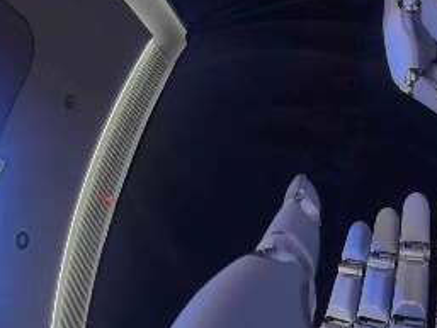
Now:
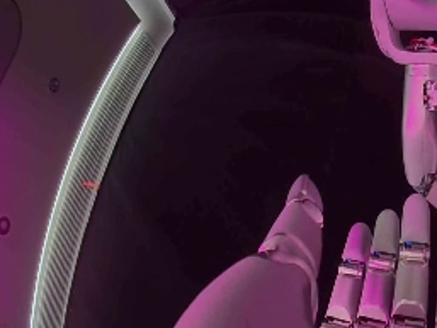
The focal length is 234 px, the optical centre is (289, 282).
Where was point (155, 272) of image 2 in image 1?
[175, 287]
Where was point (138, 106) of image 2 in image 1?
[154, 119]
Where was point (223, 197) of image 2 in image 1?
[243, 211]
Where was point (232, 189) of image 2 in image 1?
[251, 203]
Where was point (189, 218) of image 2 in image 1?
[209, 232]
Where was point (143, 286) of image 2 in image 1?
[163, 300]
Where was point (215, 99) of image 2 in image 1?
[231, 111]
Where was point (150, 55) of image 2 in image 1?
[164, 68]
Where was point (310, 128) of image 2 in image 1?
[328, 139]
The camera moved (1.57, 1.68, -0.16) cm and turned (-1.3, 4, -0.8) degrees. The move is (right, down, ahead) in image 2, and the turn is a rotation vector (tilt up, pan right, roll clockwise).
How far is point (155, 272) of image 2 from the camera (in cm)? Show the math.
Same point in image 1: (175, 287)
Lens distortion: too large to triangulate
Estimated depth ≈ 73.3 cm
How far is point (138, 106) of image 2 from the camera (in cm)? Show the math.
Same point in image 1: (154, 119)
Lens distortion: too large to triangulate
Estimated depth ≈ 100.8 cm
